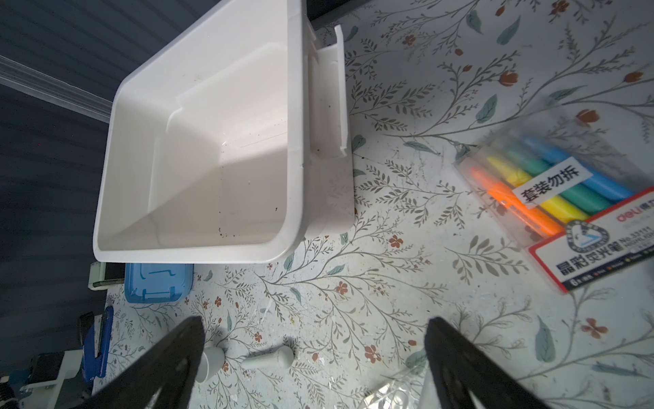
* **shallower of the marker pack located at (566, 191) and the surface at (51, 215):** The marker pack located at (566, 191)
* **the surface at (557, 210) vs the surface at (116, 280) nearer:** The surface at (557, 210)
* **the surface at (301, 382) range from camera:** 12 inches
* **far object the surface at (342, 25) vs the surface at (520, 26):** The surface at (342, 25)
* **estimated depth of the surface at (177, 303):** 18 inches
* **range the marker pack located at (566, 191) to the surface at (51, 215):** 38 inches
